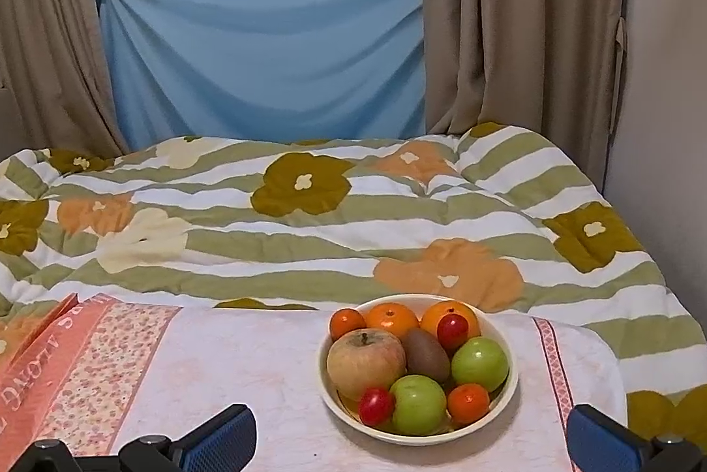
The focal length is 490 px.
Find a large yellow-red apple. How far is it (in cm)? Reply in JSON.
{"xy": [366, 361], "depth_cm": 42.9}
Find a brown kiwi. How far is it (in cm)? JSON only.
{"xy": [426, 354], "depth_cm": 45.4}
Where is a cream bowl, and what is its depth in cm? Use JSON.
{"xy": [500, 398], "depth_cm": 44.6}
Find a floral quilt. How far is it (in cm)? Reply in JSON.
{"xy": [334, 218], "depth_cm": 105.1}
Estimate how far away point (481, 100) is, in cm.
131.8
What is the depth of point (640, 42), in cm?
118.3
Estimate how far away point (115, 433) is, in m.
0.425
